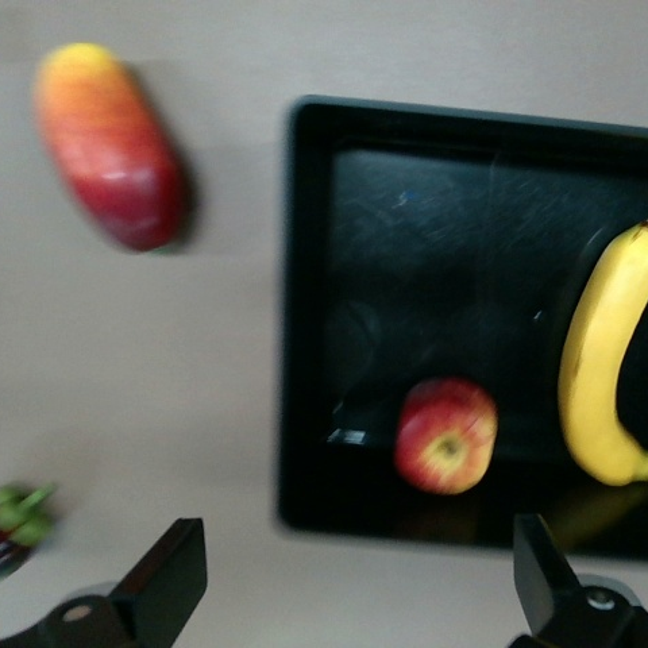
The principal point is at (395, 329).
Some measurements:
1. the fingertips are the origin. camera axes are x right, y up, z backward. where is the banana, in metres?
[0.150, 0.087, -0.164]
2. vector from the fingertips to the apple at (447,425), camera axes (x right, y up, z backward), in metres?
[0.043, 0.002, -0.163]
